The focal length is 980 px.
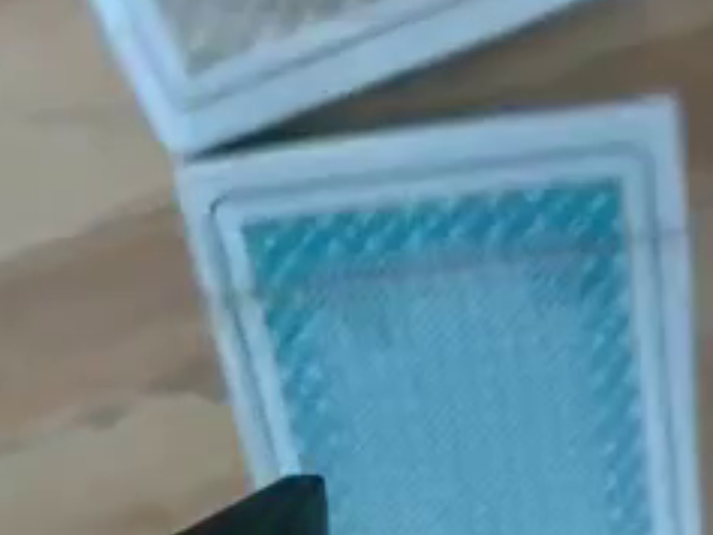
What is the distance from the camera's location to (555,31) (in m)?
0.136

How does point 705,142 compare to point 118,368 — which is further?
point 118,368

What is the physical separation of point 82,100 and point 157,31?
0.029m

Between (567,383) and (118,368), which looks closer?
(567,383)

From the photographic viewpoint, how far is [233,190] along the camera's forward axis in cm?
13.7

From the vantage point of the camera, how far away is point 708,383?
148 mm

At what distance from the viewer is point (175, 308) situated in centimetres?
16.3

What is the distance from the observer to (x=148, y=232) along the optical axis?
6.28 inches

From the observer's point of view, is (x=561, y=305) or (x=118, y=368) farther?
(x=118, y=368)

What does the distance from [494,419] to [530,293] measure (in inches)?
0.78

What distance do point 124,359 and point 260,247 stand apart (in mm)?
42

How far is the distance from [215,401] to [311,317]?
0.036 m

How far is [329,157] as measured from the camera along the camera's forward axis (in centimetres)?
13.1

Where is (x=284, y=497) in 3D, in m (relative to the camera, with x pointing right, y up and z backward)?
(-0.007, -0.023, -0.099)

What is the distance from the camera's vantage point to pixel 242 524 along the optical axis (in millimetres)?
92

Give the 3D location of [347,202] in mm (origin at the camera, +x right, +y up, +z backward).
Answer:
(-1, 8, -133)

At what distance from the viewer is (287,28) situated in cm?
12.6

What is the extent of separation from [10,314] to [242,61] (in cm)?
6.6

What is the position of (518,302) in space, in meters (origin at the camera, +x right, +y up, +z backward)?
(0.022, -0.005, -0.131)

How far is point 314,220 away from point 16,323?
0.203 ft

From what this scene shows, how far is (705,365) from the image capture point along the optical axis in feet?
0.482
